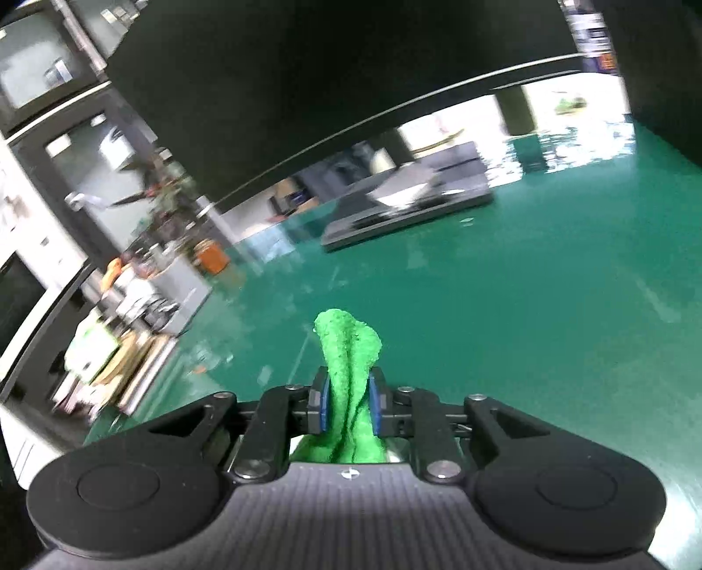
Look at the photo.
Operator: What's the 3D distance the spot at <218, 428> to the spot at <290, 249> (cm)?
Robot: 43.3
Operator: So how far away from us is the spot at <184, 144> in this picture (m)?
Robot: 0.382
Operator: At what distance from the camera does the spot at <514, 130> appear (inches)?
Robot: 19.0
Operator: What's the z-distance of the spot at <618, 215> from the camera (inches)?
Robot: 7.9
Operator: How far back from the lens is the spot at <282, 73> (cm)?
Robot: 28.9
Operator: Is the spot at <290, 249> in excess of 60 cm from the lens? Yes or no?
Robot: No.
